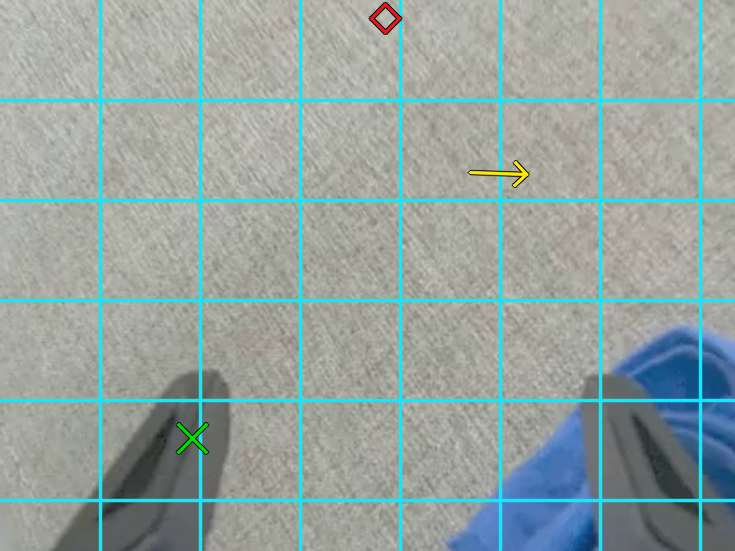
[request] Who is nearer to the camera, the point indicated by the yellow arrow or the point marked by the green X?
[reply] The point marked by the green X
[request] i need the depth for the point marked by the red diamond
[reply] 206 millimetres
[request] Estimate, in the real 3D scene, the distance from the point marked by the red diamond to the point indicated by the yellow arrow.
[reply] 55 millimetres
